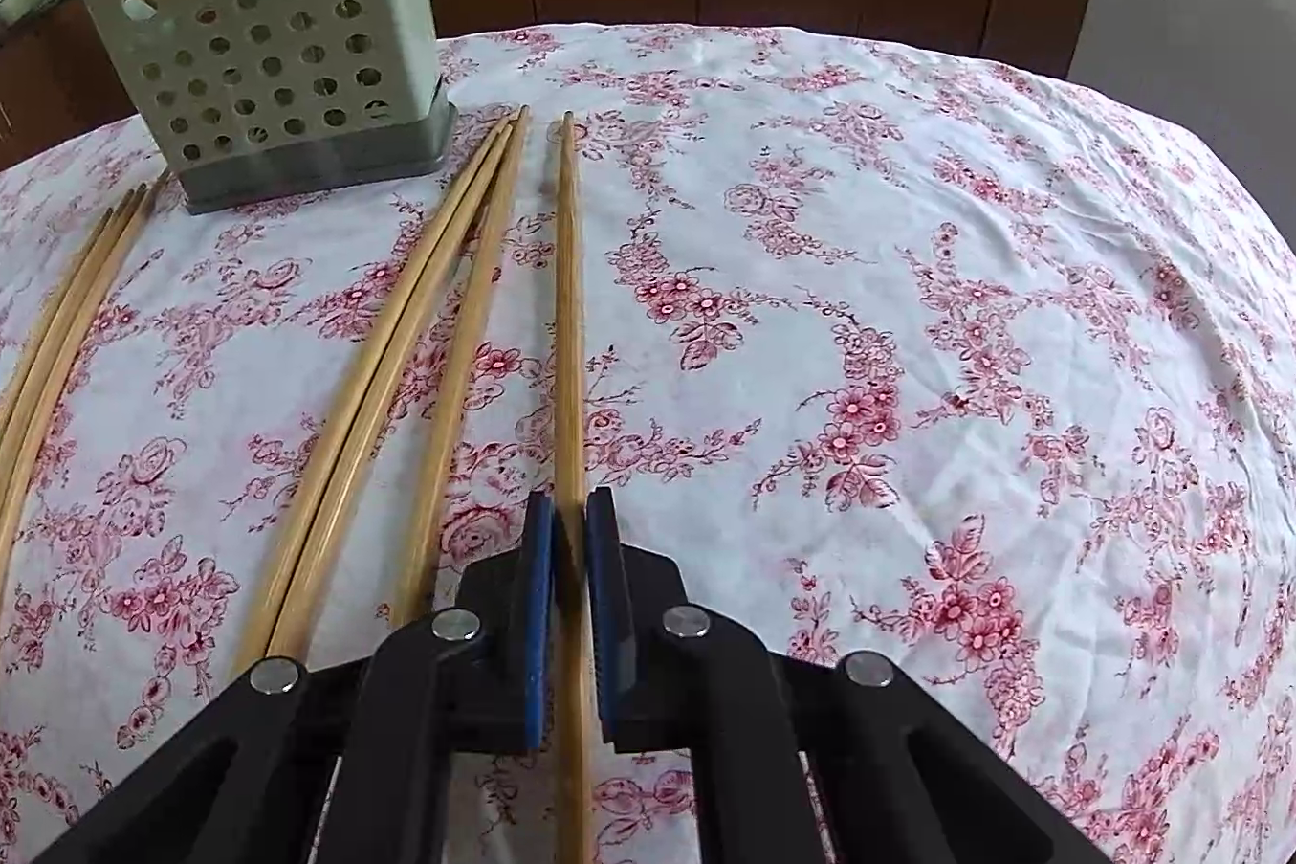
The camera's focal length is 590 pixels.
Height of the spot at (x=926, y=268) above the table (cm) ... 0.0
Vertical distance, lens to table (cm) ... 12.2
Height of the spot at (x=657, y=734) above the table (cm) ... 3.9
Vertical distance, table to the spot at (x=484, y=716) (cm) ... 4.3
